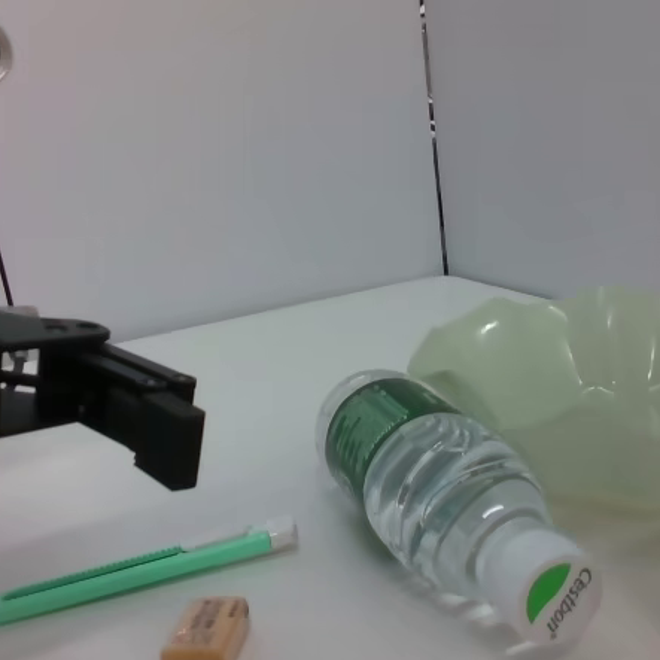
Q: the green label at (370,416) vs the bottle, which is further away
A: The green label.
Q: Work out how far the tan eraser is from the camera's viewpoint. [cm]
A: Roughly 30.5 cm.
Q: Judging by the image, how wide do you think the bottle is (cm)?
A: Roughly 5.7 cm.
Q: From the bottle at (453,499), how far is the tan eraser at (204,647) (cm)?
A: Roughly 9.7 cm.
